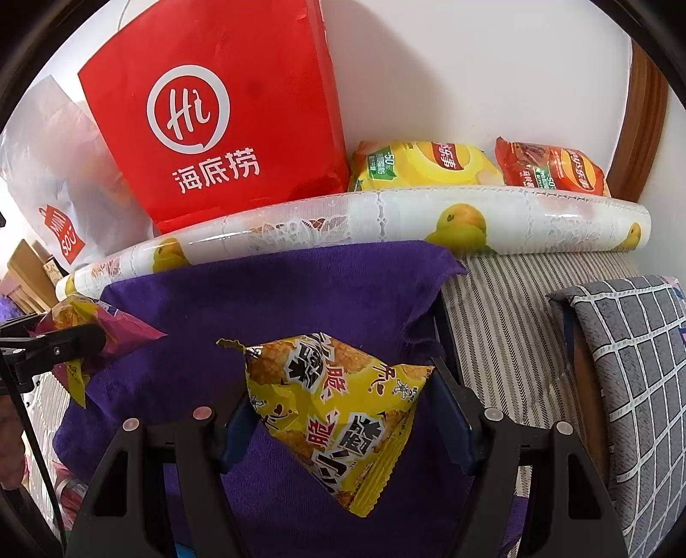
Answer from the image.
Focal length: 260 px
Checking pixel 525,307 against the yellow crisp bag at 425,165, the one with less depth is pixel 525,307.
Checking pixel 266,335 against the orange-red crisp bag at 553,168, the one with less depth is pixel 266,335.
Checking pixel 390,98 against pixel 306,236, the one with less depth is pixel 306,236.
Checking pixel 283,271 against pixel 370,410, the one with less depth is pixel 370,410.
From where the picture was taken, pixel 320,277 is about 19.1 centimetres away.
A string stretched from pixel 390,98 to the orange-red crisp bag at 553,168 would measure 21.1 centimetres.
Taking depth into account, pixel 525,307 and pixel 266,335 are 20.5 centimetres apart.
